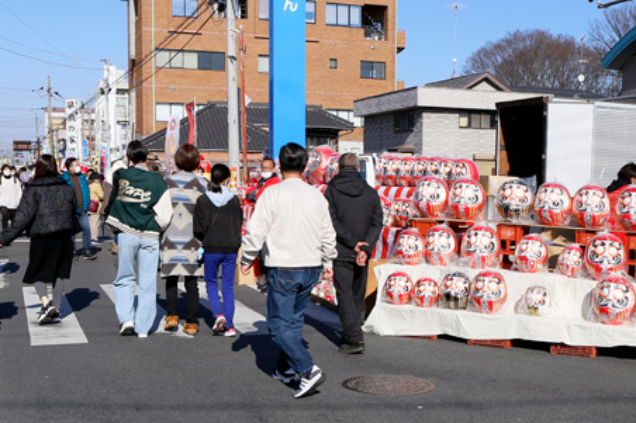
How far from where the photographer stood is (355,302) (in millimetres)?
7804

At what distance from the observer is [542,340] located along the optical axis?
24.4 feet

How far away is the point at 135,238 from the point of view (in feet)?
25.5

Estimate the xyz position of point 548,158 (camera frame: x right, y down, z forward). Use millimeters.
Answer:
(5595, -1301, 17981)

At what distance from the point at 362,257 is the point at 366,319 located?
4.45 feet

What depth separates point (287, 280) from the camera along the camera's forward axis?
5.88 m

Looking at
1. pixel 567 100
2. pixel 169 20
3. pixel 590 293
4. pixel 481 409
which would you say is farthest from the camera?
pixel 169 20

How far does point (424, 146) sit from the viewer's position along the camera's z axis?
111 ft

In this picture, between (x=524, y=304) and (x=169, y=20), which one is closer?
(x=524, y=304)

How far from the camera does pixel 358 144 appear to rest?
50.2m

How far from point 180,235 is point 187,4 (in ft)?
142

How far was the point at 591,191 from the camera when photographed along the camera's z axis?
315 inches

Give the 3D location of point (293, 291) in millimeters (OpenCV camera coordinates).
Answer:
(-196, 638, 5919)

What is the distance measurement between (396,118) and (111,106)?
1014 inches

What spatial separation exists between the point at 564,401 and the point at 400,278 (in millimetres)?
2727

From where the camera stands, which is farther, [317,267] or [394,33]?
[394,33]

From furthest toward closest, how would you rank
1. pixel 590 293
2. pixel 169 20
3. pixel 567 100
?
pixel 169 20 > pixel 567 100 > pixel 590 293

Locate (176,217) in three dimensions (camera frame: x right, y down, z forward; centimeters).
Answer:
(-154, 6, 807)

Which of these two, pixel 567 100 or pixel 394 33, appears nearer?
pixel 567 100

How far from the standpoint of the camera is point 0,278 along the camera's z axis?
12.5 metres

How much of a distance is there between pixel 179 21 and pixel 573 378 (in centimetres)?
4563

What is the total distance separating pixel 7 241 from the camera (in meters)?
8.53

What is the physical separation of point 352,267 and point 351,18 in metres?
47.5
